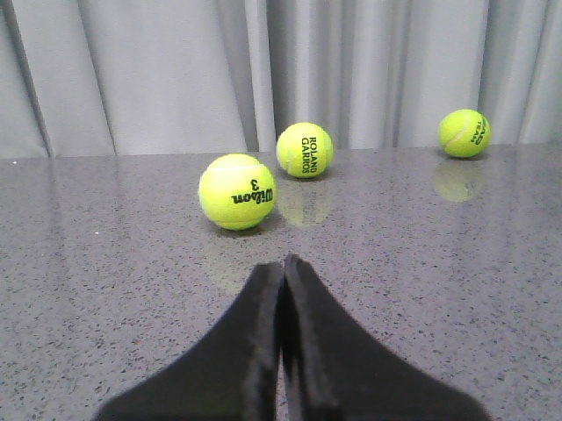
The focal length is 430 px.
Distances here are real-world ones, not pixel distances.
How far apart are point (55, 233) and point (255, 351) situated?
38.2 cm

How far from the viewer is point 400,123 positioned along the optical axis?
0.68 meters

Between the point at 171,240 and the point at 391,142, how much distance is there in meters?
0.42

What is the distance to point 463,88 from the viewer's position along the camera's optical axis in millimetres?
641

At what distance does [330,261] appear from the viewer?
333 millimetres

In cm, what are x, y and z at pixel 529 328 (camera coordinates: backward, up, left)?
(-25.5, -8.1, -14.6)

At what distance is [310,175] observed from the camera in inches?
20.38

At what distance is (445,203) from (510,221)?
6.3 centimetres

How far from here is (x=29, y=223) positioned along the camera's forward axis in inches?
16.55

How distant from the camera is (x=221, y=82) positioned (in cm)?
62.8

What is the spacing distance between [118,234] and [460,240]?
11.74 inches

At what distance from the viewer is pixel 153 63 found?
0.61 metres

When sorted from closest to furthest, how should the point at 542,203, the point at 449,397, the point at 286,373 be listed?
the point at 449,397 → the point at 286,373 → the point at 542,203

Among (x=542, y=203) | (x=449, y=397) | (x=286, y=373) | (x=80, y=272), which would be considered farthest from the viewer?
(x=542, y=203)

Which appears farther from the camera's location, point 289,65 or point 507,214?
point 289,65

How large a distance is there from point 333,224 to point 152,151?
1.209 feet

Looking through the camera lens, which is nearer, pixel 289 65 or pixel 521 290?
pixel 521 290

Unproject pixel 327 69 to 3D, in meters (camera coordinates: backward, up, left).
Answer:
(-0.638, 0.180, -0.067)

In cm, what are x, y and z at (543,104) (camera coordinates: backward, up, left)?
(-65.3, 13.0, -39.3)

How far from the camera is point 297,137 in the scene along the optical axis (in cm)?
50.2

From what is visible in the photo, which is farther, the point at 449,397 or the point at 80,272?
the point at 80,272

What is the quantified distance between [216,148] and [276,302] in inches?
22.81

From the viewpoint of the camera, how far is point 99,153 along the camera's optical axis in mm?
651
